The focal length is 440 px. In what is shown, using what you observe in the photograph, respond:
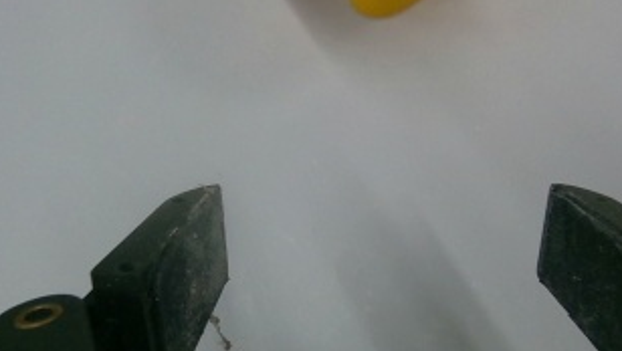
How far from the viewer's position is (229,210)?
6.38 inches

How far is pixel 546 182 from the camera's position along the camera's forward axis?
0.147 metres

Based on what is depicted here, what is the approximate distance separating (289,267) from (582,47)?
144mm

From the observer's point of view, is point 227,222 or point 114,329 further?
point 227,222

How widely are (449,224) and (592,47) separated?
0.097m

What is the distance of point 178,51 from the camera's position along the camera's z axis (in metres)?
0.199

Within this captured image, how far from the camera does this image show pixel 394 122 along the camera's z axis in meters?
0.167

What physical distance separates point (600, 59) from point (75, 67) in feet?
0.725

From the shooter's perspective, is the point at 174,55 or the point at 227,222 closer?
the point at 227,222

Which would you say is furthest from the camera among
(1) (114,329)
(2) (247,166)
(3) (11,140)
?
(3) (11,140)

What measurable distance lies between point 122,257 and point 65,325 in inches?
0.48

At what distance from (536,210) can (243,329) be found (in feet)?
0.346

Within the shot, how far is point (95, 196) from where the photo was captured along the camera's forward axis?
17.4 centimetres

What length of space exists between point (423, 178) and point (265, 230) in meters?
0.059

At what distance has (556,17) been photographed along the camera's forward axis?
0.580ft

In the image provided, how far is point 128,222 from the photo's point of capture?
16.6 cm

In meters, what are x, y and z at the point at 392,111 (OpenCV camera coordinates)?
(0.032, -0.025, 0.169)

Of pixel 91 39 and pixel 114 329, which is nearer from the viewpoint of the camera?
pixel 114 329

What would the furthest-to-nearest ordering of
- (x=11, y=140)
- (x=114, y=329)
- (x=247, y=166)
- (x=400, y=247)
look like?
(x=11, y=140)
(x=247, y=166)
(x=400, y=247)
(x=114, y=329)

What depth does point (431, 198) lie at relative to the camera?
151 mm

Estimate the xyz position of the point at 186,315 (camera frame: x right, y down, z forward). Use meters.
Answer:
(-0.022, 0.025, 0.079)

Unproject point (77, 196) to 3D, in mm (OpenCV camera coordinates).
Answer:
(-89, 8, 175)

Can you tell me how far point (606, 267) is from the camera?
7.1cm
